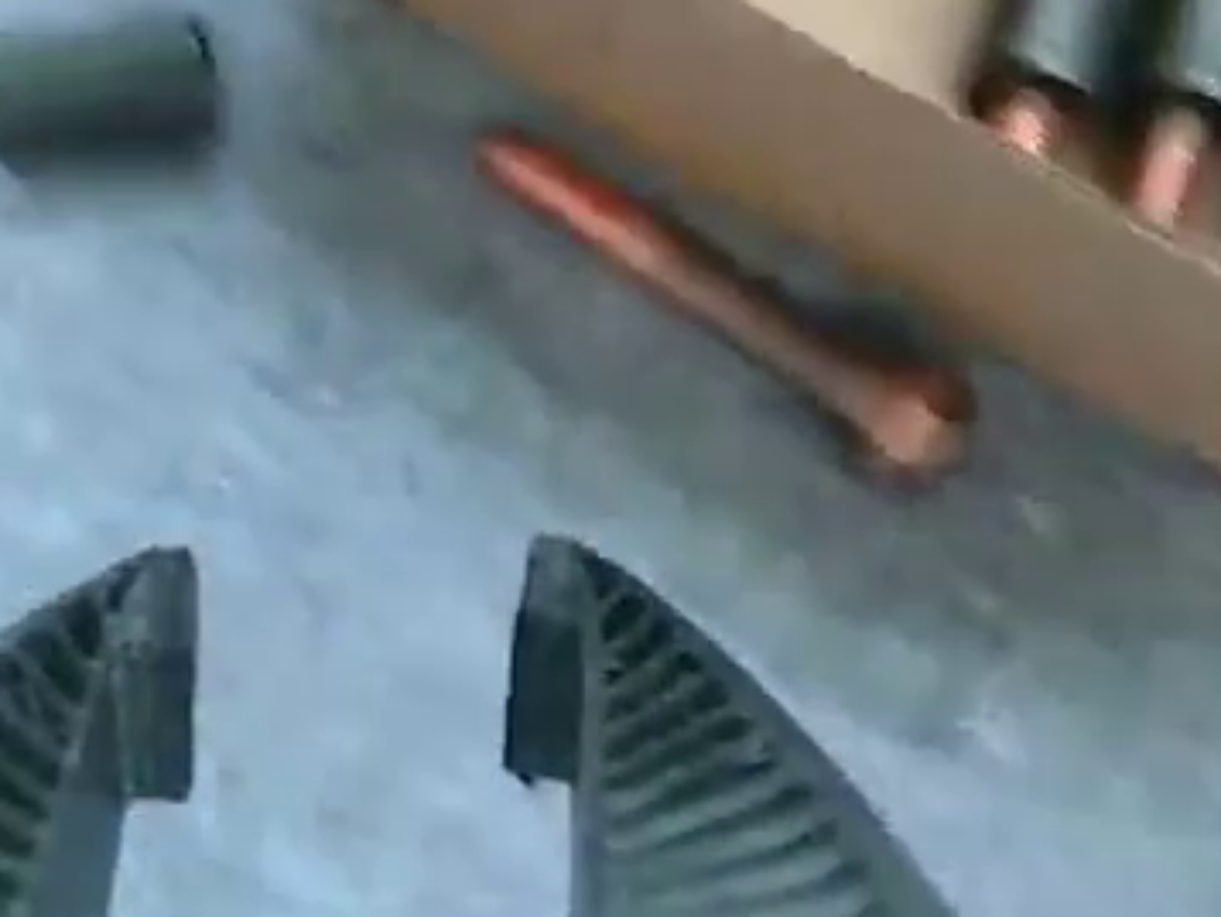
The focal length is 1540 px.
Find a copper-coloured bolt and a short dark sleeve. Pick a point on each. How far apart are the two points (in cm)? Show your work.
Copper-coloured bolt: at (723, 309), depth ~ 21.4 cm
Short dark sleeve: at (100, 90), depth ~ 23.4 cm
Offset across the image ~ 9.6 cm
Depth offset = 23.4 - 21.4 = 2.0 cm
Straight-line distance = sqrt(offset across the image**2 + depth offset**2) = sqrt(9.6**2 + 2.0**2) = 9.8 cm
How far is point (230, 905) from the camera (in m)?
0.209
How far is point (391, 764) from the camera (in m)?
0.211
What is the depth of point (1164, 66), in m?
0.208
